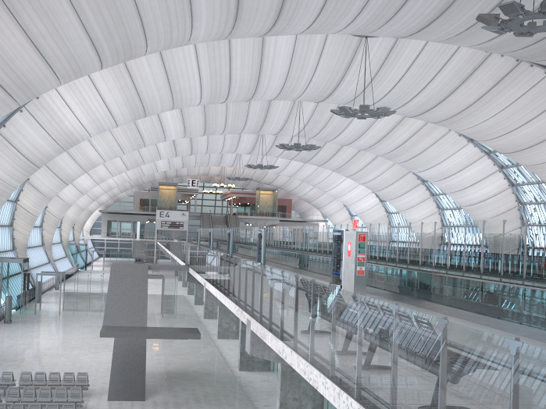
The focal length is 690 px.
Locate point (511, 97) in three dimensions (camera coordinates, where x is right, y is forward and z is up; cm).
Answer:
(1635, 4861, 736)

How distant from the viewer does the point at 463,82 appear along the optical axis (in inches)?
1880

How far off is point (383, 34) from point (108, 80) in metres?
17.4

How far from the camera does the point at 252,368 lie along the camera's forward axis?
3363cm

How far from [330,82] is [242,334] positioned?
21.6 m

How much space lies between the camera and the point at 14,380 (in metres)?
26.8

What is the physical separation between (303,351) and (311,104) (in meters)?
56.0

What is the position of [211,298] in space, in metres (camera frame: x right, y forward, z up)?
(-2.11, 23.45, -3.21)

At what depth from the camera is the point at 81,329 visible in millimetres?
43848

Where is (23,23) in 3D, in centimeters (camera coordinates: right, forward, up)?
(-931, 2571, 676)

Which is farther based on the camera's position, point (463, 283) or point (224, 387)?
point (224, 387)

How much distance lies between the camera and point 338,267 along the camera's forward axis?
66.3ft

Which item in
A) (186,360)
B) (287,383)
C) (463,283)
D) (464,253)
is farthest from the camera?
(186,360)

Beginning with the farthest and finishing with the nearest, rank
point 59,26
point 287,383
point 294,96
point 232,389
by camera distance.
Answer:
1. point 294,96
2. point 232,389
3. point 59,26
4. point 287,383

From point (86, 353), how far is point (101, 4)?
59.9 ft

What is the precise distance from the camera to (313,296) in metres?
8.74

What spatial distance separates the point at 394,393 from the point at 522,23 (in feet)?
71.9

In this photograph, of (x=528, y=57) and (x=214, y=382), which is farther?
(x=528, y=57)

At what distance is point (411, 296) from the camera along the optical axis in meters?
17.7

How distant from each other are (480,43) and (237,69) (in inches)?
628

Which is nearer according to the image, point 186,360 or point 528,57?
point 186,360

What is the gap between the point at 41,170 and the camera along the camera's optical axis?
2414 inches

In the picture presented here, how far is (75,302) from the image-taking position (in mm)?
50907
